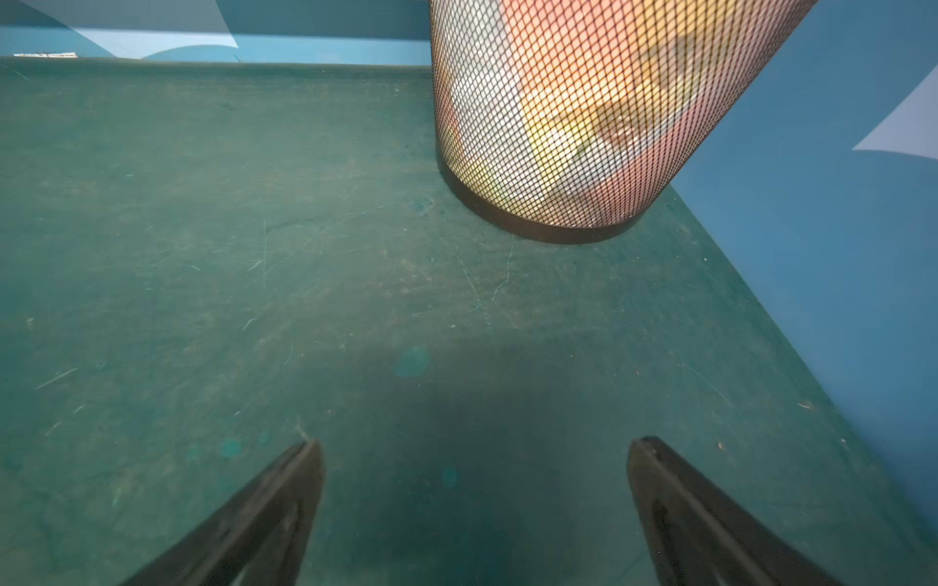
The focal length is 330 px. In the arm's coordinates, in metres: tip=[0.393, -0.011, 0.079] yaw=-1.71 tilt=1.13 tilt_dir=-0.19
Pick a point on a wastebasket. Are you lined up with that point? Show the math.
Wastebasket: at (584, 92)
Going straight down, the gripper lands at: (452, 500)
Offset right in the picture ≈ 0.051 m
Offset up in the picture ≈ 0.148 m
Picture right, in the arm's axes = (cos(yaw), sin(yaw)) = (cos(-1.71), sin(-1.71)) = (-0.139, -0.990)
Picture up, in the arm's axes = (-sin(yaw), cos(yaw)) = (0.990, -0.139)
Move = offset right × picture right + offset up × picture up = 0.051 × (-0.139, -0.990) + 0.148 × (0.990, -0.139) = (0.139, -0.071) m
Goal = tip + move = (0.393, -0.011) + (0.139, -0.071) = (0.532, -0.082) m
Distance to move = √(0.139² + (-0.071)²) = 0.156 m
Lined up (within 0.02 m)? 0.156 ≥ 0.02, so no
